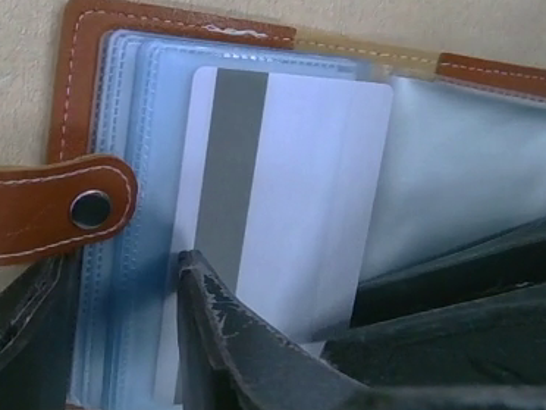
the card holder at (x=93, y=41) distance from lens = 13.6 cm
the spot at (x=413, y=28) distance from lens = 17.9 cm
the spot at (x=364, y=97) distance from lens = 16.0 cm
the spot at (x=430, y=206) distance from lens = 18.0 cm
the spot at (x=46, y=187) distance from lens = 13.1 cm
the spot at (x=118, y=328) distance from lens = 15.2 cm
